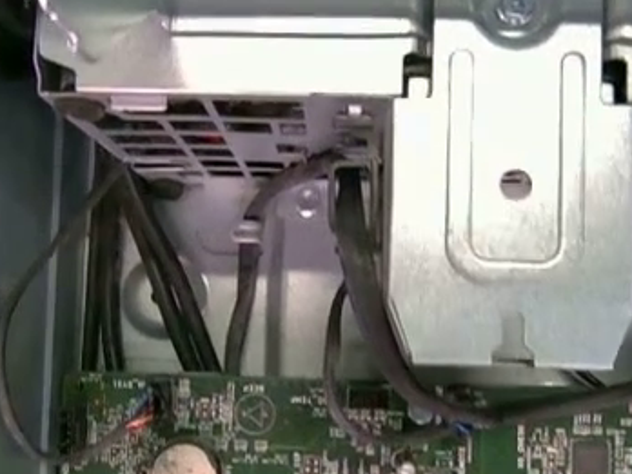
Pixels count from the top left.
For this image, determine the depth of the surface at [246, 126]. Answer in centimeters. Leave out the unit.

17.5

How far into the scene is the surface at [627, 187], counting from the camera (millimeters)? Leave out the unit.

141

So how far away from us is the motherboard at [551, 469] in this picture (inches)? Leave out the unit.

8.4

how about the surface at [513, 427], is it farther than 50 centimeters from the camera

no

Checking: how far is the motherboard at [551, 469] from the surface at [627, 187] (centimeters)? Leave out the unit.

10.8

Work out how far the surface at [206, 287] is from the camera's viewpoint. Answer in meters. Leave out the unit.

0.239

